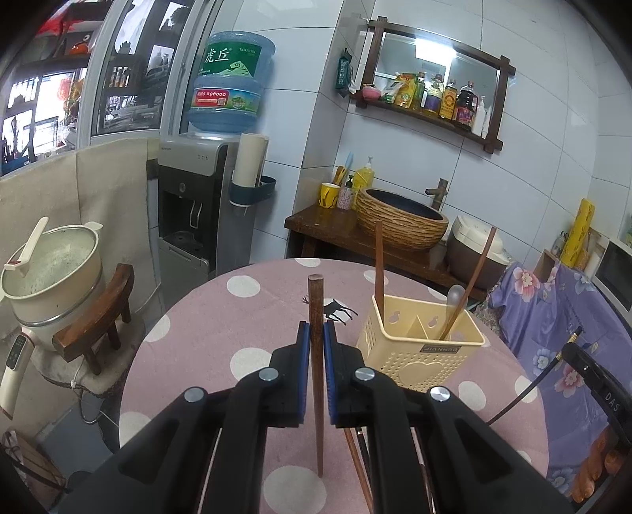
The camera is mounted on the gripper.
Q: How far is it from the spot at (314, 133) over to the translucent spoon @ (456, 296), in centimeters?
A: ~80.2 centimeters
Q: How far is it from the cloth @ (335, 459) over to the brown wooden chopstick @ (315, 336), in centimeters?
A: ~22.6 centimeters
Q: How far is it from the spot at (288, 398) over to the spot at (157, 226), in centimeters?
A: ~104.9 centimeters
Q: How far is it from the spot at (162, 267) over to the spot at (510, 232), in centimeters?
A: ~172.5 centimeters
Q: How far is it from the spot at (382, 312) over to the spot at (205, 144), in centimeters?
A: ~69.3 centimeters
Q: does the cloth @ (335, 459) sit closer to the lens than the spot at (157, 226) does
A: Yes
